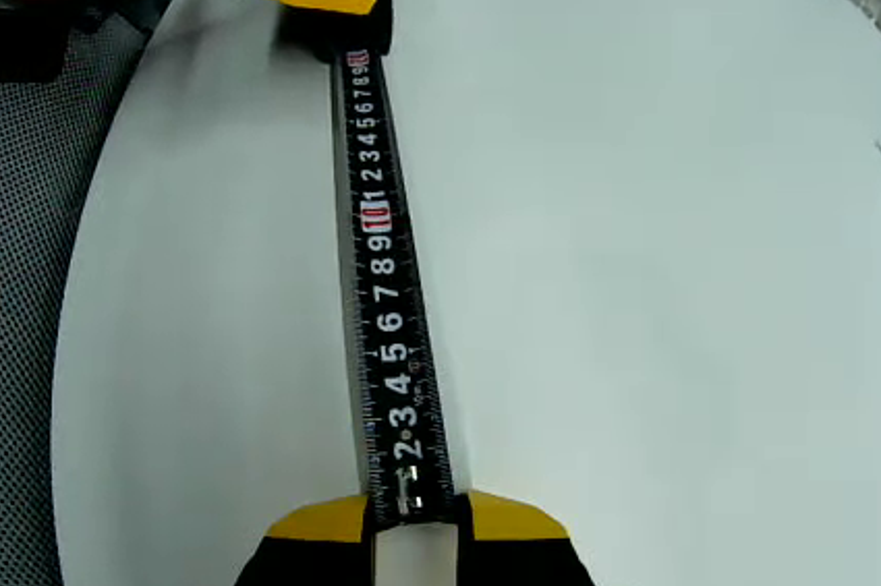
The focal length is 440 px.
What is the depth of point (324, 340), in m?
0.149
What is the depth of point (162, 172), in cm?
18.3
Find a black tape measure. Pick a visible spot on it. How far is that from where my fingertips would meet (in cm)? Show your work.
Where the fingertips would meet: pixel (430, 478), depth: about 12.5 cm
Black tape measure: pixel (409, 481), depth: about 10.7 cm
Ahead = object depth - fingertip depth = 10.7 - 12.5 = -1.8 cm
Right of the fingertips: about -0.6 cm
Down from the fingertips: about -0.8 cm
Straight-line distance = sqrt(ahead^2 + right^2 + down^2) = sqrt((-1.8)^2 + (-0.6)^2 + (-0.8)^2) = 2.1 cm
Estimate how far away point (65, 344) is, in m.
0.148
